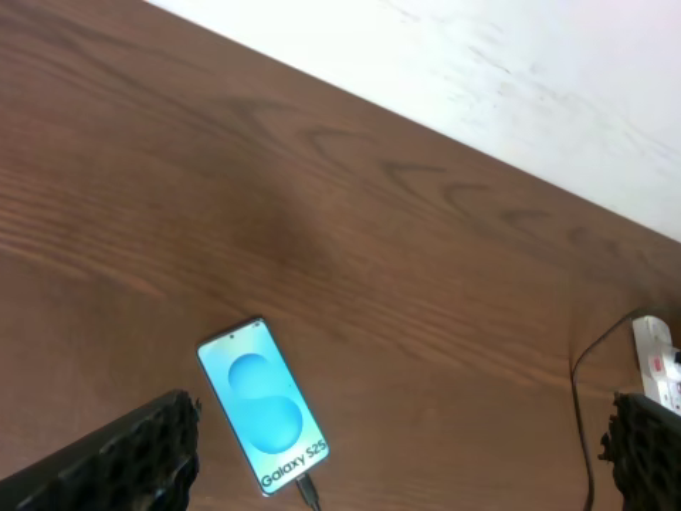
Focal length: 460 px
The physical width of the phone comes out to 6.6 cm.
In the real world, the longest dimension of the phone is about 14.7 cm.
From the viewpoint of this photo, the phone is 42.4 cm away.
